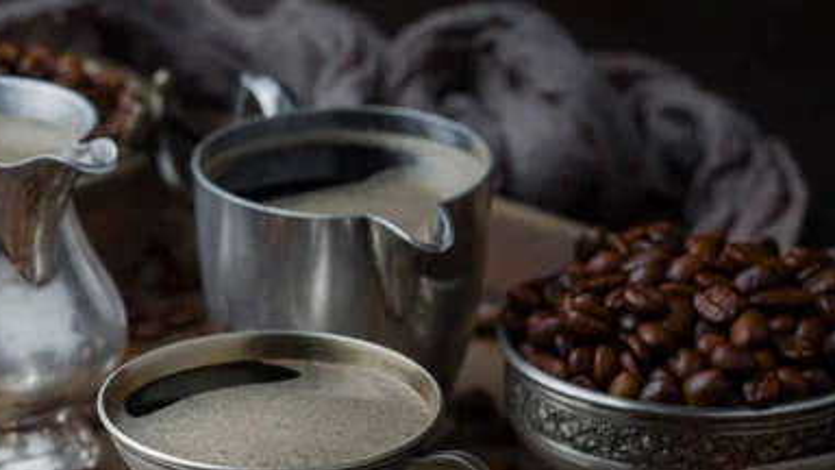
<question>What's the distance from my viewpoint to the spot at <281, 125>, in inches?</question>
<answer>34.7</answer>
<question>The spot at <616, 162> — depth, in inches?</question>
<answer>39.5</answer>
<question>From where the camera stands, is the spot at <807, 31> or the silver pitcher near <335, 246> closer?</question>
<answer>silver pitcher near <335, 246></answer>
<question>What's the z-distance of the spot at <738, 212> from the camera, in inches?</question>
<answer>39.5</answer>
